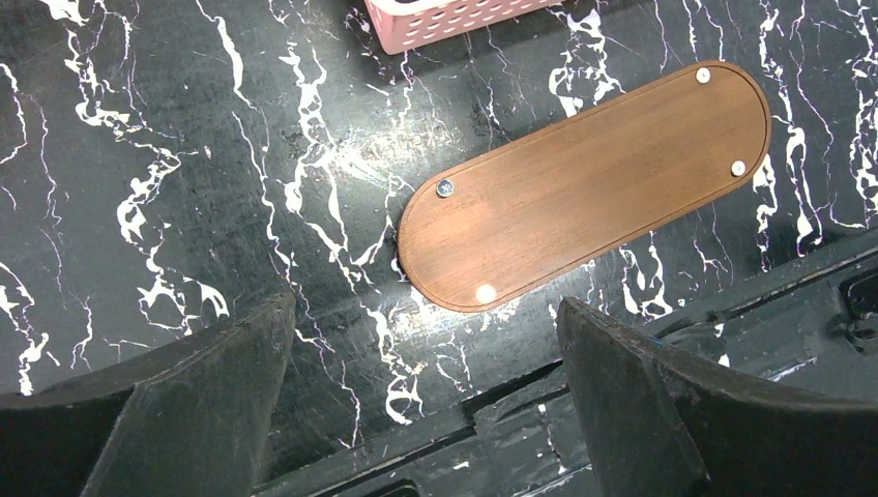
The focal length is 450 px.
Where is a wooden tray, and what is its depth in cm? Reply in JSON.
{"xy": [586, 183], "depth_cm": 32.1}
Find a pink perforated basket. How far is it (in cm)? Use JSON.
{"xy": [425, 21], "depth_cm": 26.6}
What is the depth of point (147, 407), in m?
0.073
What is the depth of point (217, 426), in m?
0.096
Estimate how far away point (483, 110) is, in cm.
33.3
